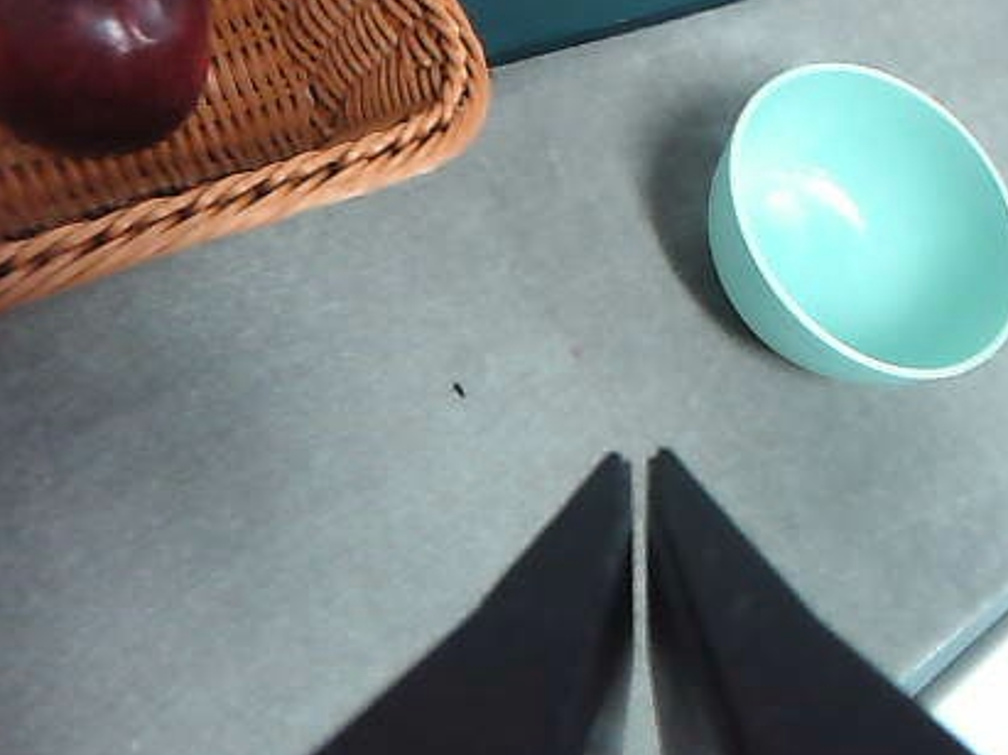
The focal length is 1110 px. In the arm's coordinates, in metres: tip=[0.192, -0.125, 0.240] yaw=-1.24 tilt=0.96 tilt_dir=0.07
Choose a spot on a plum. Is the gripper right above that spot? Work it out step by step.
Plum: at (84, 33)
Spot straight below the gripper: (356, 741)
Gap right in the image ≈ -0.099 m
Gap up in the image ≈ 0.147 m
Image right, in the arm's axes = (cos(yaw), sin(yaw)) = (cos(-1.24), sin(-1.24)) = (0.325, -0.946)
Image up, in the arm's axes = (-sin(yaw), cos(yaw)) = (0.946, 0.325)
Move = gap right × image right + gap up × image up = -0.099 × (0.325, -0.946) + 0.147 × (0.946, 0.325) = (0.107, 0.141) m
Target = tip + move = (0.192, -0.125) + (0.107, 0.141) = (0.299, 0.016) m
Distance to move = √(0.107² + 0.141²) = 0.177 m
Lined up (within 0.02 m)? 0.177 ≥ 0.02, so no
